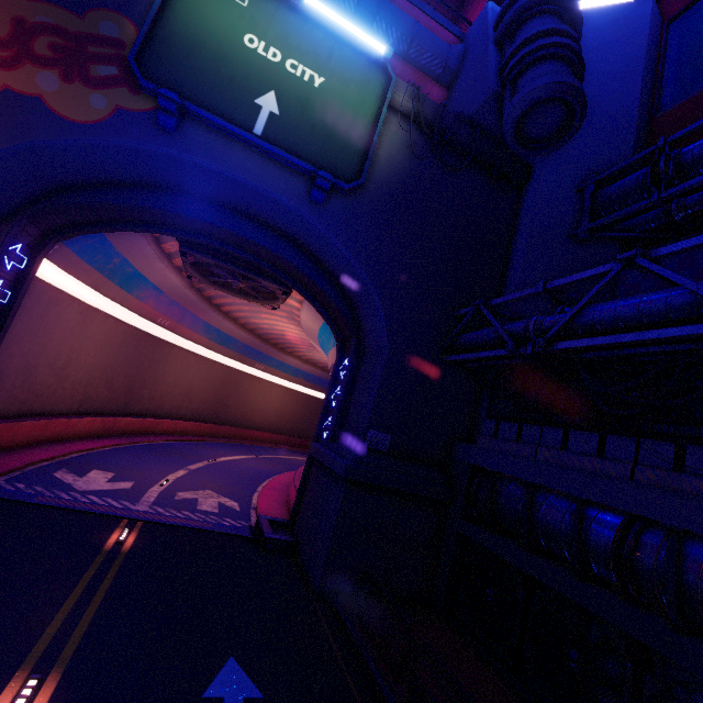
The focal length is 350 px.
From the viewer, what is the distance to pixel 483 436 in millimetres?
12469

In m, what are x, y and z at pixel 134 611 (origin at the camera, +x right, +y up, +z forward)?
(-4.98, -5.96, 8.06)

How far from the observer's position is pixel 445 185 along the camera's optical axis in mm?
14773

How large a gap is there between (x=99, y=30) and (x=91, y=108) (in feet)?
8.36

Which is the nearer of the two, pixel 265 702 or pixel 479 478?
pixel 265 702

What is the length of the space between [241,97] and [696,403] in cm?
1534

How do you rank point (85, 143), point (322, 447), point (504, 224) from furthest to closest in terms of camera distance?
point (504, 224) → point (322, 447) → point (85, 143)

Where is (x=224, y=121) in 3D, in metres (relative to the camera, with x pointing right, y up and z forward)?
(-3.94, 7.16, 10.93)

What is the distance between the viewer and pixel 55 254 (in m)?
15.0

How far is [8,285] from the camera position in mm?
12695

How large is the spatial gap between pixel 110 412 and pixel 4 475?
11.7 m

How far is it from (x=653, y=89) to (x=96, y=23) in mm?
21635

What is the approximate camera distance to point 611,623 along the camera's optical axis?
7348mm

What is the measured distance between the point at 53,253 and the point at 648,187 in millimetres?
23236

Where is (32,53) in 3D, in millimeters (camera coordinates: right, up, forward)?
(-9036, 8445, 9953)

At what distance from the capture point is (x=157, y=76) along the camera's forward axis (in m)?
10.5

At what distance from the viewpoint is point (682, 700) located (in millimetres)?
6453

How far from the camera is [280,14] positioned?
39.7 feet

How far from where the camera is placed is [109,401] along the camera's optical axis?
24.2 m

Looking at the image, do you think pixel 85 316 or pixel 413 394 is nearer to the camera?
pixel 413 394

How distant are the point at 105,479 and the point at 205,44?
17.6m

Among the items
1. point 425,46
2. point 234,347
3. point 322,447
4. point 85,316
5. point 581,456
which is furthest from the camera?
point 234,347

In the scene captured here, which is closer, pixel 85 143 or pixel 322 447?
pixel 85 143
